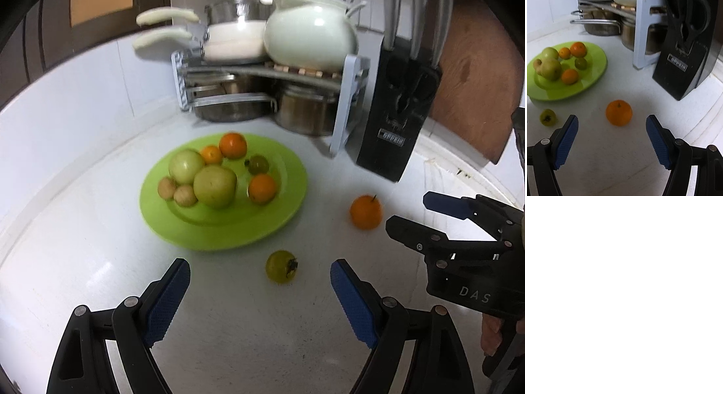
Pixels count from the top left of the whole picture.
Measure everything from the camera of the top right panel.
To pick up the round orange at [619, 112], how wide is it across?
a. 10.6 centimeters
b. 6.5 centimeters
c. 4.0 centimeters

c

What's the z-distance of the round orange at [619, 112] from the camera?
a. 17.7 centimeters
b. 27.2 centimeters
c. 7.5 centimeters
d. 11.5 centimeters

a

